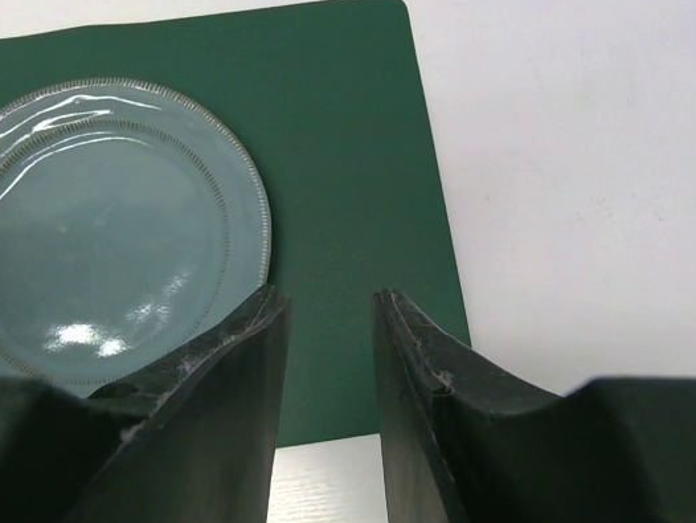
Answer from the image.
Prompt: How far from the plate at 90,233 is the placemat at 342,121? Report lengths in centimetres. Round it. Number only.
Response: 18

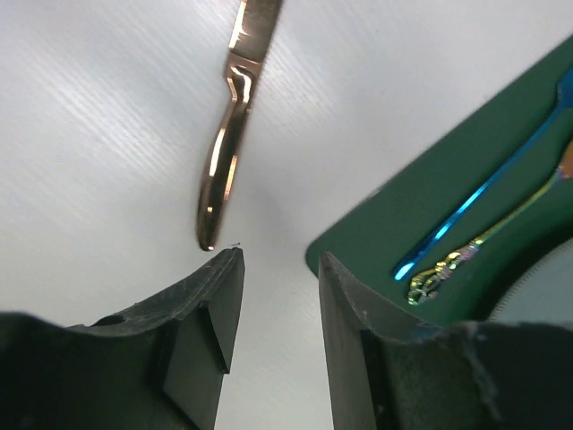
Prompt: How far from the copper knife at 227,133 is the surface at 474,36? Report lengths in centimetres. Round it. Number only.
Response: 15

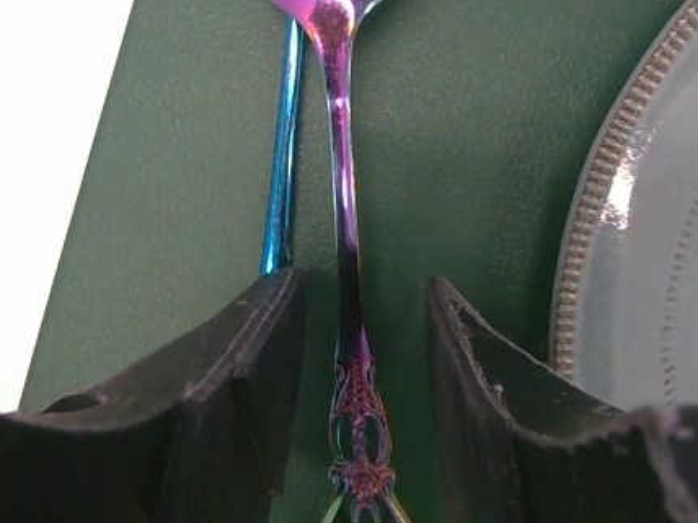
Prompt: How far from the surface at 543,5 is the blue utensil handle at 282,145? Report lengths in centimetres. Round it. Number only.
Response: 7

